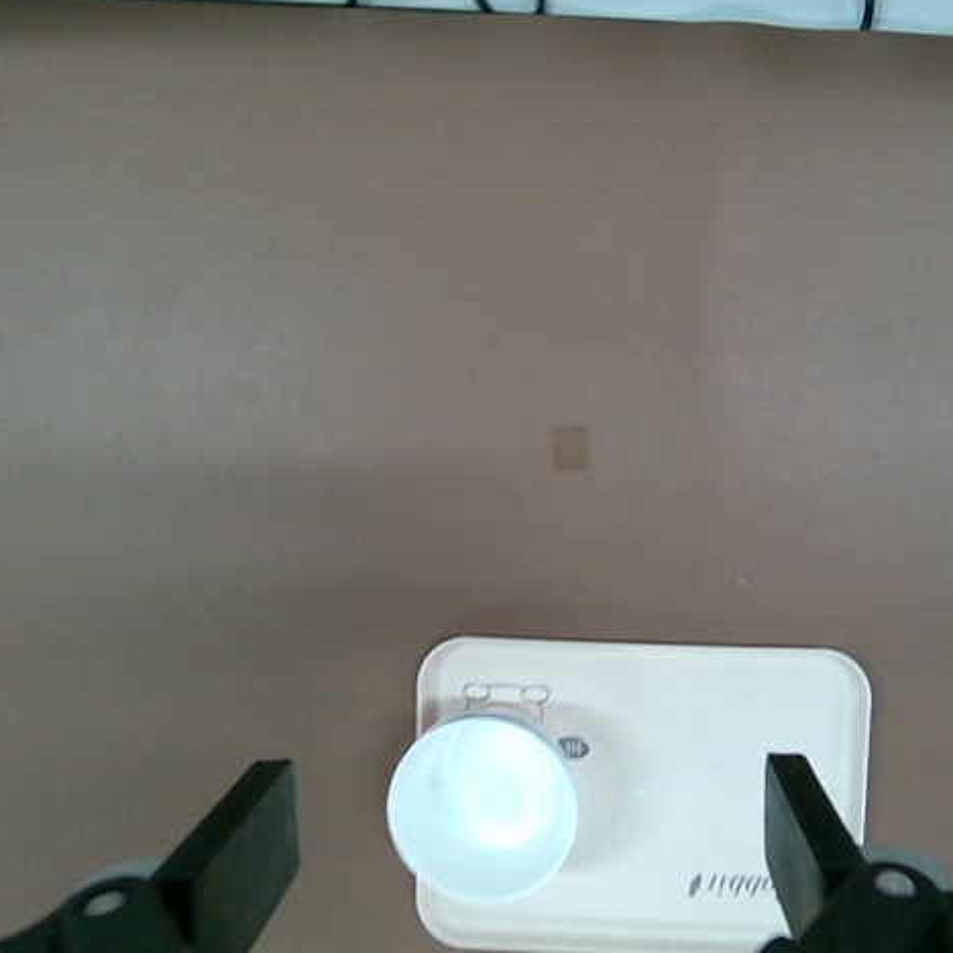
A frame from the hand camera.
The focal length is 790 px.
Query: I'm curious how wide the bowl near 483,807 is.
A. 0.119 meters B. 0.061 meters C. 0.232 meters
Result: A. 0.119 meters
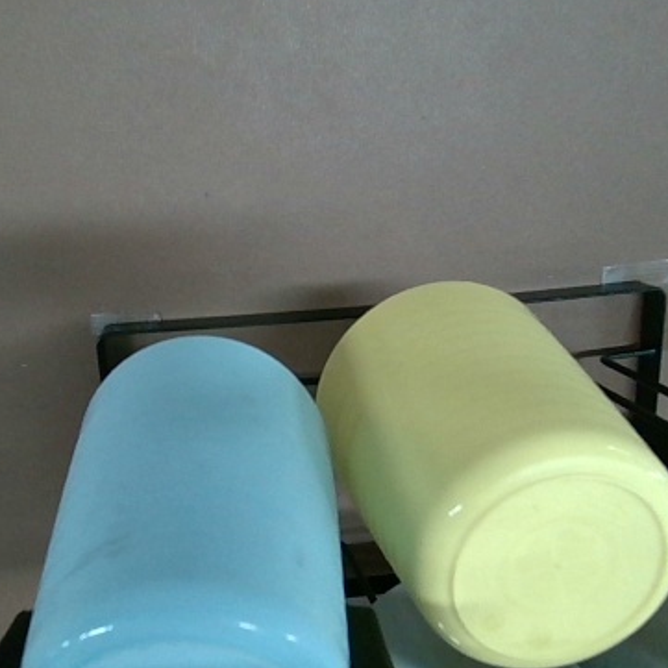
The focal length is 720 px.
Query: I'm curious how wide the yellow cup near 494,461 is.
A. 0.058 meters B. 0.116 meters
Result: A. 0.058 meters
